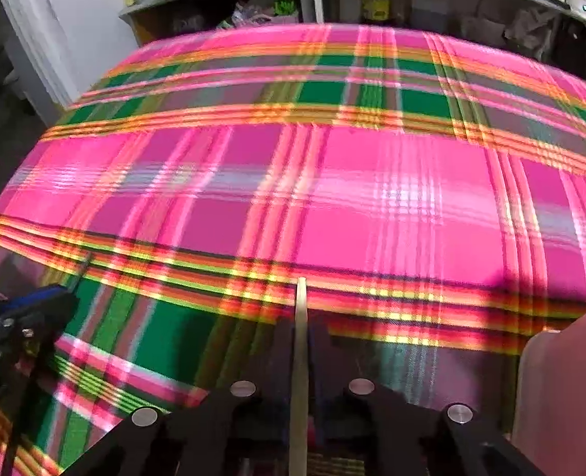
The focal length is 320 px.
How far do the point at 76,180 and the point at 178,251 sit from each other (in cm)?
14.5

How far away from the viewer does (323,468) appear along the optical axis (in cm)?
10.1

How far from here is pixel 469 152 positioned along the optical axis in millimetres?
180

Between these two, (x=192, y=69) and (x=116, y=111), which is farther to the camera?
(x=192, y=69)

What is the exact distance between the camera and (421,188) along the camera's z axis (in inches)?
6.60

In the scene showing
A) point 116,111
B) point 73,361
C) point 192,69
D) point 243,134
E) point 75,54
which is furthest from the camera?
point 75,54

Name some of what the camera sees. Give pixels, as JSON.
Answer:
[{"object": "pale wooden chopstick", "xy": [300, 391]}, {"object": "dark utensil", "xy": [17, 429]}]

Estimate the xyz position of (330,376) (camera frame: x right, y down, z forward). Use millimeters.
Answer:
(11, 40, 85)

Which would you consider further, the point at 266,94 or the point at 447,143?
the point at 266,94

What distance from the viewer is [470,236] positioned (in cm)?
14.7

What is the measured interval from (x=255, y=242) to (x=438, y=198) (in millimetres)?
102

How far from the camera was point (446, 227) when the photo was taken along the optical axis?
151 mm

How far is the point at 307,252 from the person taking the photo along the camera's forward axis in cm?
15.5

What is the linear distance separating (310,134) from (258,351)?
14.1cm

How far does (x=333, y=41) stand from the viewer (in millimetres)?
299

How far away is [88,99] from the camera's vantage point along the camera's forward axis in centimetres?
32.0

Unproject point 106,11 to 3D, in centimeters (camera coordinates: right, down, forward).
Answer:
(-69.5, -85.1, 79.9)

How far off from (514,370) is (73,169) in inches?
13.59
